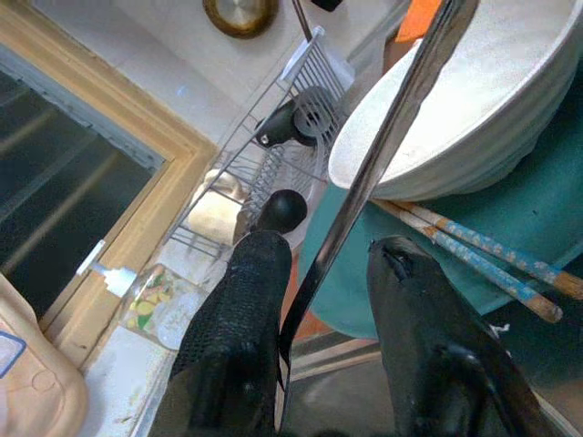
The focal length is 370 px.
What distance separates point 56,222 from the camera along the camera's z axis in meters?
0.57

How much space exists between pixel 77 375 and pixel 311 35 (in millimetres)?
539

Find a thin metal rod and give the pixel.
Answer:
(355, 198)

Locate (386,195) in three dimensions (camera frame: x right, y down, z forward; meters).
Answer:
(0.052, -0.014, 0.209)

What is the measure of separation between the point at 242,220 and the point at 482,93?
34.8cm

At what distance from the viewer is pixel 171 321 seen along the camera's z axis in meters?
0.39

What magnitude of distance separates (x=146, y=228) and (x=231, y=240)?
0.15 m

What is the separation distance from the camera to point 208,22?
0.74 m

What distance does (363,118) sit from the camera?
0.30 m

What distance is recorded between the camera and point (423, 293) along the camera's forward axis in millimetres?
69

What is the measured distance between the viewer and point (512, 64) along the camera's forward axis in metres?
0.24

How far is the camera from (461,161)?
173mm

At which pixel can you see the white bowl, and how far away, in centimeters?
(474,101), 26.4 centimeters

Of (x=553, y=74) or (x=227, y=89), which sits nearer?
(x=553, y=74)

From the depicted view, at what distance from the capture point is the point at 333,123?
530mm

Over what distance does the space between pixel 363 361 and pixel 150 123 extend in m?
0.62

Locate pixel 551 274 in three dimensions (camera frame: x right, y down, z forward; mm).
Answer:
(97, 20, 139)

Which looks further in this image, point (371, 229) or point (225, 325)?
point (371, 229)

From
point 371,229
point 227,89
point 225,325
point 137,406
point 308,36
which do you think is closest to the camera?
point 225,325
